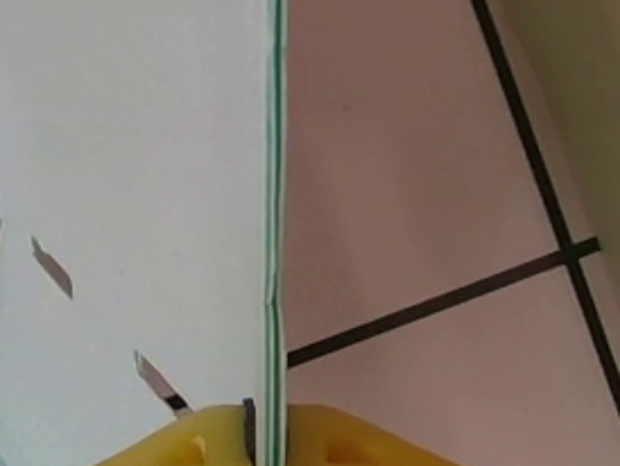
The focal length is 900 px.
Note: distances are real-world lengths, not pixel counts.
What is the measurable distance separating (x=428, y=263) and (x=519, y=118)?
4.4 cm

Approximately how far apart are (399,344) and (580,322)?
0.157ft

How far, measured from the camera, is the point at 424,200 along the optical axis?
23.2 centimetres

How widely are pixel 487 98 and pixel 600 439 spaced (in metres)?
0.093

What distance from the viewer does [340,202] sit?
0.751 ft

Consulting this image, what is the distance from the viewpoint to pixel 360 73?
228 millimetres

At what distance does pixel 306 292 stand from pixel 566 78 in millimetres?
83

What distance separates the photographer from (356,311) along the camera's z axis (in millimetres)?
231

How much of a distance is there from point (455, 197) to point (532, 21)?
0.048 metres

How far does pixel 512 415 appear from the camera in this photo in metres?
0.238

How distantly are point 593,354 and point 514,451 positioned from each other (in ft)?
0.106

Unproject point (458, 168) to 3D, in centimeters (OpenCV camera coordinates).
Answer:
(3.8, -1.7, 23.3)

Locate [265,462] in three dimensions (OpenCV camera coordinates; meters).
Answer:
(-0.004, 0.019, 0.076)

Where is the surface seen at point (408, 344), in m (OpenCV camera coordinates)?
(0.025, 0.028, 0.234)

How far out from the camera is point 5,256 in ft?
0.689

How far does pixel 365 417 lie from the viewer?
0.233 meters

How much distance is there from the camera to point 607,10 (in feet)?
0.636

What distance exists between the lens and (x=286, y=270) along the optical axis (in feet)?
0.749
